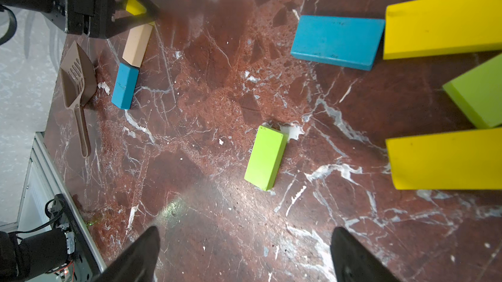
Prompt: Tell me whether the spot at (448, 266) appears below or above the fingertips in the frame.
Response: below

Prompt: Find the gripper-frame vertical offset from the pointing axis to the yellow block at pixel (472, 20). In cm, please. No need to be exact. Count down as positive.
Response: -8

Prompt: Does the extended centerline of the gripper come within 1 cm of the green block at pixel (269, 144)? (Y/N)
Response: N

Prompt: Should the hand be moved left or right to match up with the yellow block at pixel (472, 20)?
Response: right

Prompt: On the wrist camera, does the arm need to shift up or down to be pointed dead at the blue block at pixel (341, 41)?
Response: up

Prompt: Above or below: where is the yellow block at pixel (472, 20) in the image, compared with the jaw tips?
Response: above

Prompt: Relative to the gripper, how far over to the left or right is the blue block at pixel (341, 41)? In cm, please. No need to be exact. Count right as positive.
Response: +7

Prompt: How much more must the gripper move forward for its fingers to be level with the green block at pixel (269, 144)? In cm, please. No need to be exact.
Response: 9

